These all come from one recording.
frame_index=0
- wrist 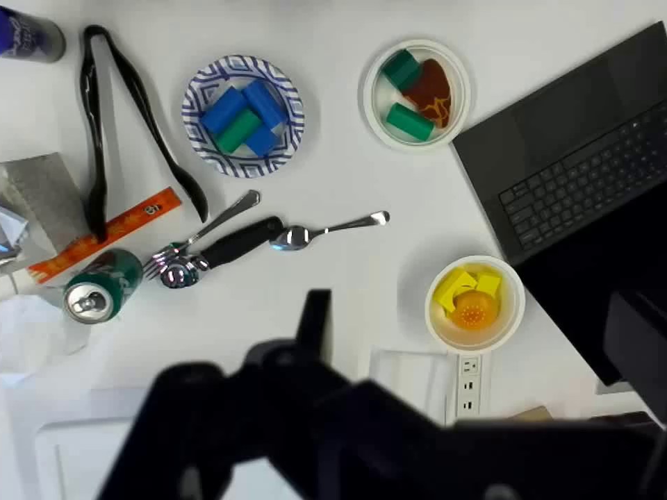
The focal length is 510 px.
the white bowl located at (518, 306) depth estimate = 765 mm
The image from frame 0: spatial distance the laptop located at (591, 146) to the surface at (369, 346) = 460 mm
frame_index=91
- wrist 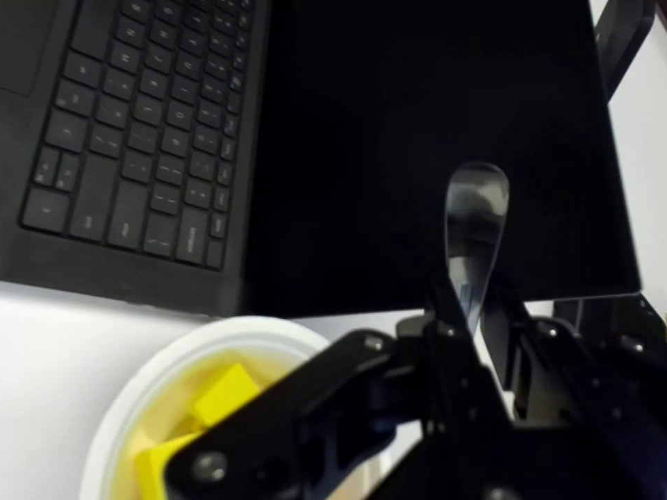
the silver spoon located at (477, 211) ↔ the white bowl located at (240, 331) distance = 161 mm
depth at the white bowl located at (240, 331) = 278 mm
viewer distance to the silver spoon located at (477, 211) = 162 mm
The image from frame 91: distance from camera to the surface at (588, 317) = 523 mm
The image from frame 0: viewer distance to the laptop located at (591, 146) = 742 mm
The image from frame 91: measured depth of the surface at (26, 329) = 261 mm
